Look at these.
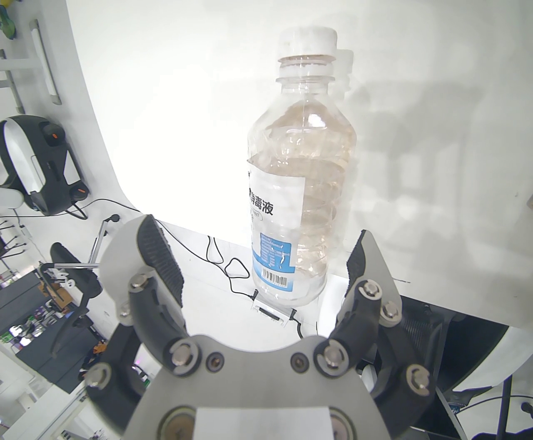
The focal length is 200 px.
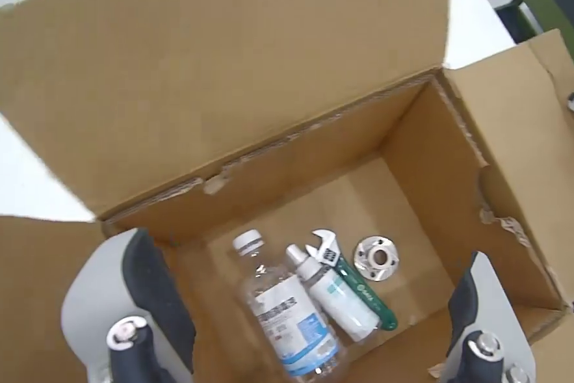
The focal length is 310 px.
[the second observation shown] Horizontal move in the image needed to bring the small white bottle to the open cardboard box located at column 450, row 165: right.
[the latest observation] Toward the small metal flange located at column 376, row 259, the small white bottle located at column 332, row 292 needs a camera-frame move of 58 millimeters right, 34 millimeters up and 45 millimeters forward.
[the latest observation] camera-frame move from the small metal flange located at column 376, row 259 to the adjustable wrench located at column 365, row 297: 16 millimeters left, 46 millimeters down and 11 millimeters back
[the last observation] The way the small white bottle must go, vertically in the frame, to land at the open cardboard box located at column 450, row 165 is up.
